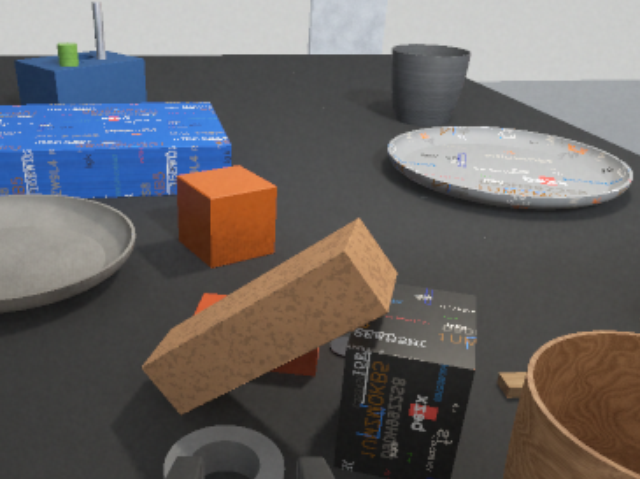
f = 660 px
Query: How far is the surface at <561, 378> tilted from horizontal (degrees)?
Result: 89
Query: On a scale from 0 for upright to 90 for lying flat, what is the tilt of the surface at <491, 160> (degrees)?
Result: 90
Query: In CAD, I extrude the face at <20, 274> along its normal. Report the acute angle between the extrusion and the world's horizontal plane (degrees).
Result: 90
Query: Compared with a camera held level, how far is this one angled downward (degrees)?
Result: 24
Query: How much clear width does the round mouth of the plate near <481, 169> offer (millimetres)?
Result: 241
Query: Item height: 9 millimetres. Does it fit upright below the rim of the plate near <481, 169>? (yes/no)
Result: yes
